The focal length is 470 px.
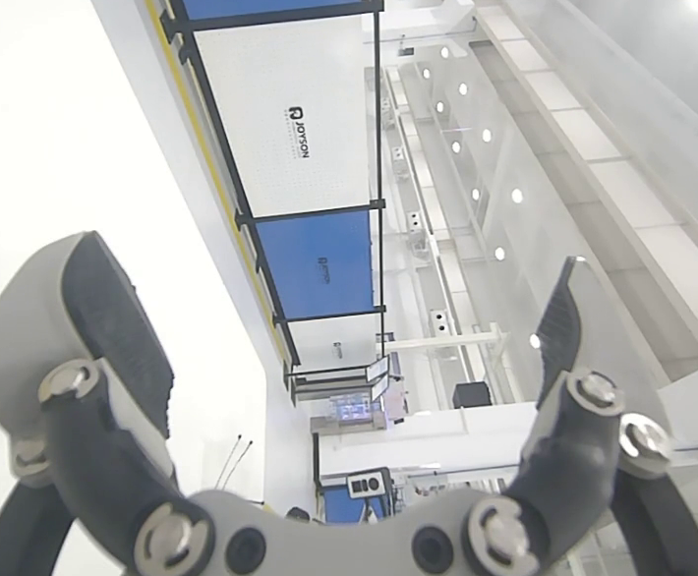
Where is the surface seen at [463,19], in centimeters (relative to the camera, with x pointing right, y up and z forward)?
(152.3, 355.9, 548.4)

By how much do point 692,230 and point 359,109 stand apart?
10.230 feet

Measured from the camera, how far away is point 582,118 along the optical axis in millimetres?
4350

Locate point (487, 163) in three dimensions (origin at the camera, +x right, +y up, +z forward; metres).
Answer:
(1.934, 1.748, 6.040)

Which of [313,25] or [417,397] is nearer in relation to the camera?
[313,25]

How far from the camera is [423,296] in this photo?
6216 mm

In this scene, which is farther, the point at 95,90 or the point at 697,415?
the point at 697,415

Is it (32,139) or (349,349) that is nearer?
(32,139)

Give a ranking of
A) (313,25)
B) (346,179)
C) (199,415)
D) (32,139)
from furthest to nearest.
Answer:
(346,179) > (313,25) > (199,415) > (32,139)

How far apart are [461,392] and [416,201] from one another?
9.936ft

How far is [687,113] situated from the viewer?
347.4 cm

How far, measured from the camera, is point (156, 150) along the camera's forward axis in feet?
1.577

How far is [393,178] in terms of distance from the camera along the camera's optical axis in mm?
6937

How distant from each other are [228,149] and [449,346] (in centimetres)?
440.3

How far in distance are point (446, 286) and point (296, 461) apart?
3.236m

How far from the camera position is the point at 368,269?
3215 millimetres

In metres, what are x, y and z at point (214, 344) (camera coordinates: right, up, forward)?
(-0.199, -0.081, 0.664)

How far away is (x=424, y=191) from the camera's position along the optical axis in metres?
6.802

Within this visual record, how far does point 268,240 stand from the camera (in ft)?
9.388

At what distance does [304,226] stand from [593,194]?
3176 millimetres

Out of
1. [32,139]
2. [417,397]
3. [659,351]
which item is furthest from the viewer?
[417,397]

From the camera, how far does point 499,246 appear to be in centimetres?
607.8

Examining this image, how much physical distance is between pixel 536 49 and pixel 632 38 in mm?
1290
